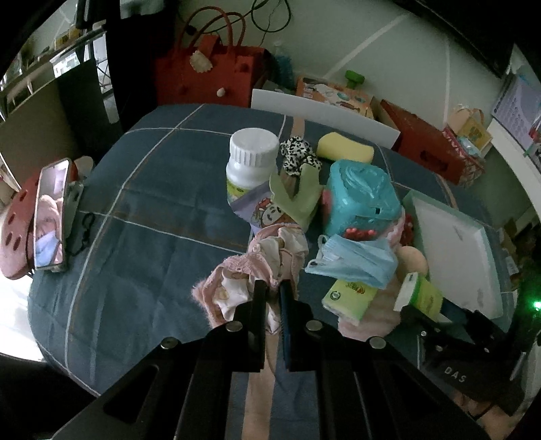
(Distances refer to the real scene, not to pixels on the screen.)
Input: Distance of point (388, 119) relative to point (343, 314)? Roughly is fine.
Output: 24 inches
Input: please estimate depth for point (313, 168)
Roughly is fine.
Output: 12 inches
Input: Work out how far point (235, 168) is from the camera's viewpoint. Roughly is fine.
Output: 8 inches
